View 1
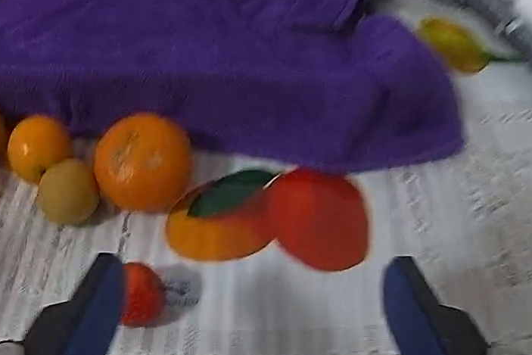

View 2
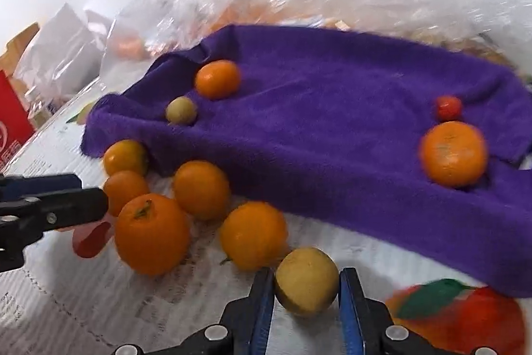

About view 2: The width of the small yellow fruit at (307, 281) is 0.024 metres.
